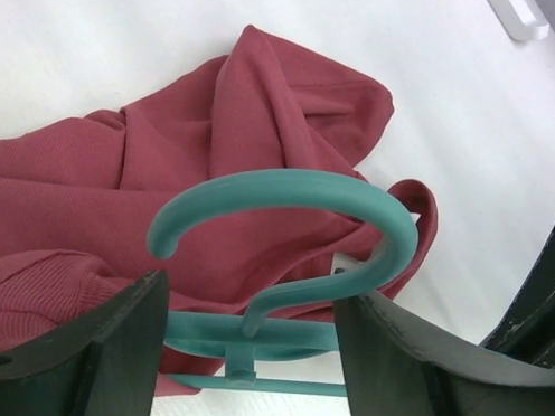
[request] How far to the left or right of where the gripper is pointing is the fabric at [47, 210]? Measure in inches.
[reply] Left by 4.2 in
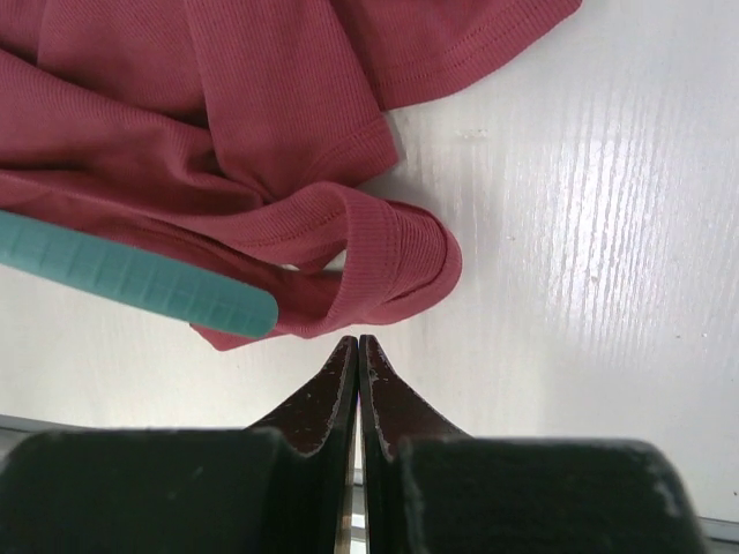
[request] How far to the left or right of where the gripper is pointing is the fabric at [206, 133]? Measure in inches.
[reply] Left by 2.5 in
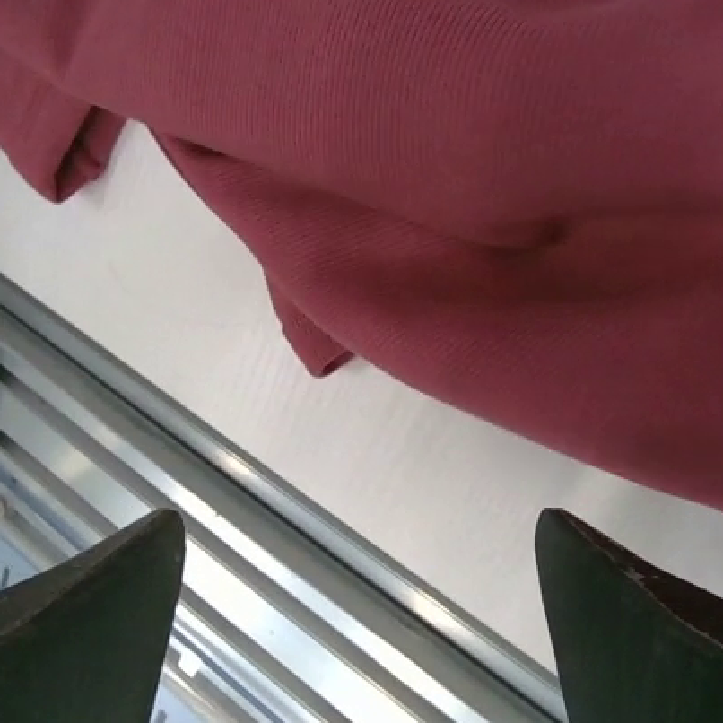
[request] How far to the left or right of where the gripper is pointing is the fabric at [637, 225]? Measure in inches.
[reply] Right by 2.6 in
